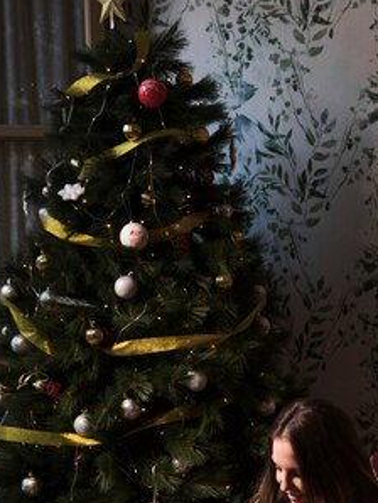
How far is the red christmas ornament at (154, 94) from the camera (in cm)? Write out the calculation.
Endpoints: (152, 78), (152, 109)
True size ≈ 7.3 cm
Apparent size = 109 − 78 = 31 px
Focal length ≈ 1090 px
Distance = focal length × true size / apparent size = 1090 × 7.3 / 31 = 256.7 cm
